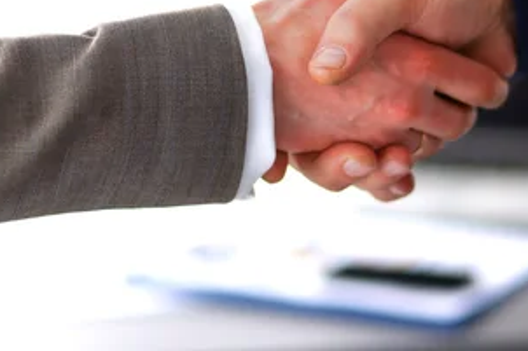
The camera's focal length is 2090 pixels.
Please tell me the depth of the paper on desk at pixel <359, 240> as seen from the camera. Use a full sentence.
From the lens, the paper on desk at pixel <359, 240> is about 1.56m away.
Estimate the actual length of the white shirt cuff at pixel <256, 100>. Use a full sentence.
In real life, the white shirt cuff at pixel <256, 100> is about 0.11m long.
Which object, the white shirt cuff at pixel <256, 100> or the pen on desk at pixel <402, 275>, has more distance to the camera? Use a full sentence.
Of the white shirt cuff at pixel <256, 100> and the pen on desk at pixel <402, 275>, the more remote from the camera is the pen on desk.
